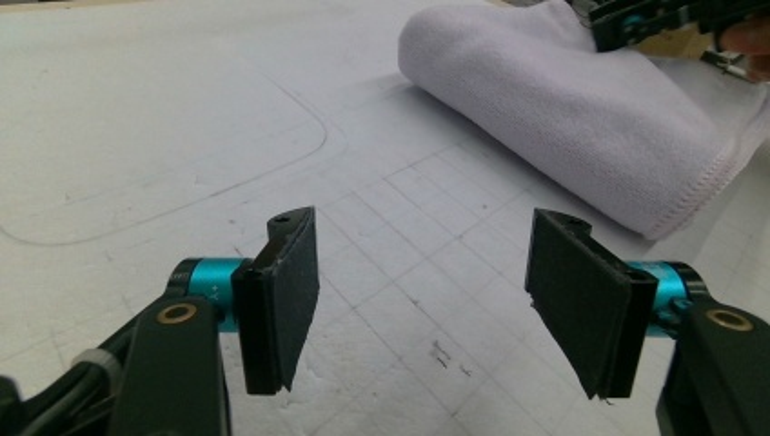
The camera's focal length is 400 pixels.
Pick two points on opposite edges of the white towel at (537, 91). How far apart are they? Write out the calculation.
Physical size ≈ 18.3 cm
Opposite edges: (401, 34), (735, 174)
Apparent size = √((735 − 401)² + (174 − 34)²) = 362 px
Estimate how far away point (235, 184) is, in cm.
17.8
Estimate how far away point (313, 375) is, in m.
0.123
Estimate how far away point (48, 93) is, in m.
0.203
